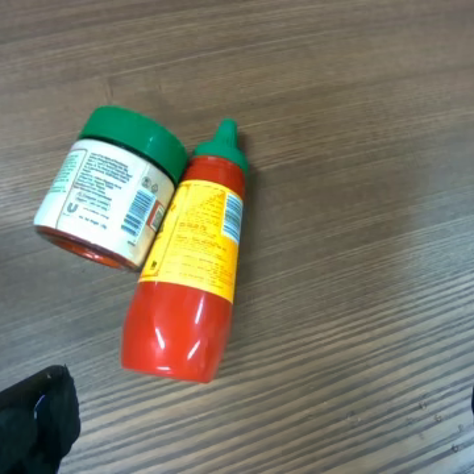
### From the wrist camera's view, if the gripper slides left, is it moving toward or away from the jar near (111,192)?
toward

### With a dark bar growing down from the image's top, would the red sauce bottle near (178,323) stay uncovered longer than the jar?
yes

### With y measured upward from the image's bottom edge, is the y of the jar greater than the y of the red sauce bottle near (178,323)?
yes

